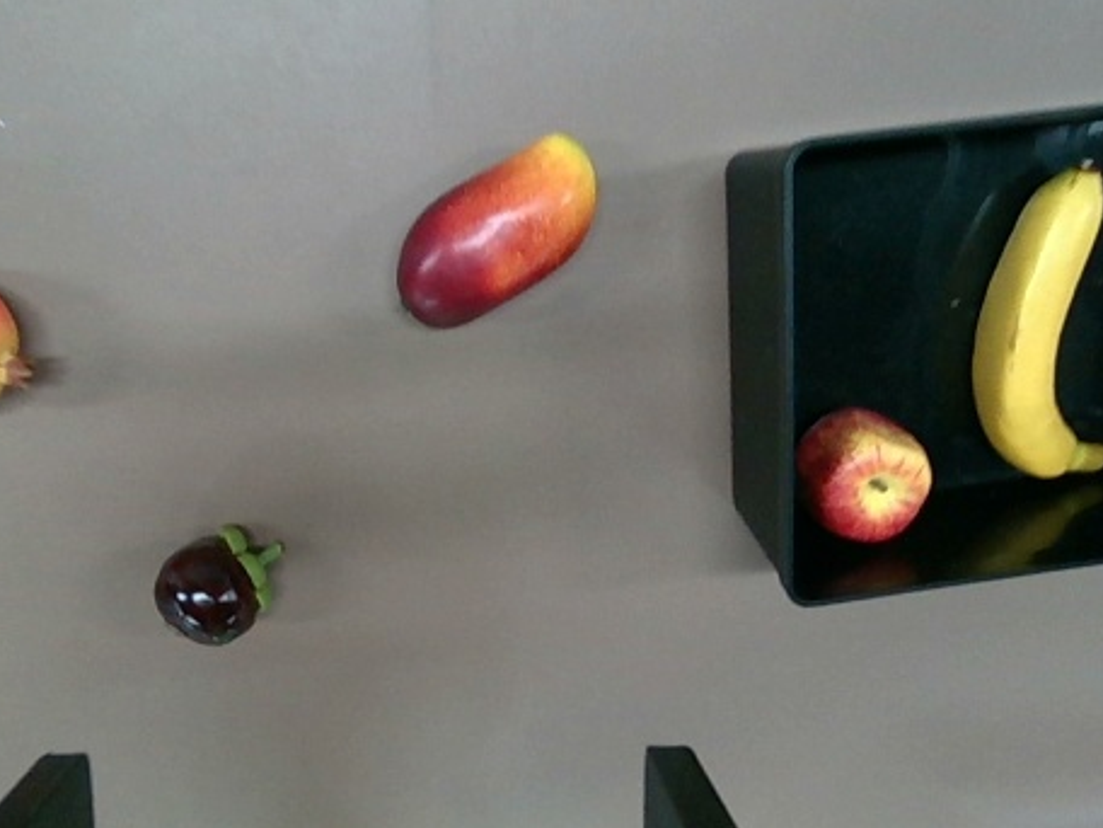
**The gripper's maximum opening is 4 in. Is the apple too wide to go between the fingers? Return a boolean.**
false

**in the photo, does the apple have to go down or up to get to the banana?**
up

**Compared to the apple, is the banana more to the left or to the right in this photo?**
right

